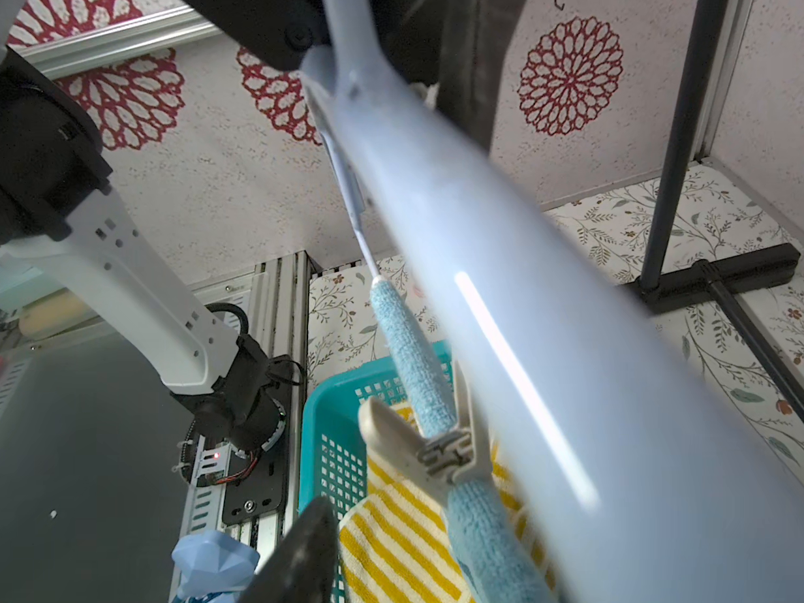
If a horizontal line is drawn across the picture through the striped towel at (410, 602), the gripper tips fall above it.
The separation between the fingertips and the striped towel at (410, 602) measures 333 mm.
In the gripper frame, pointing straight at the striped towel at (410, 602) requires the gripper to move down.
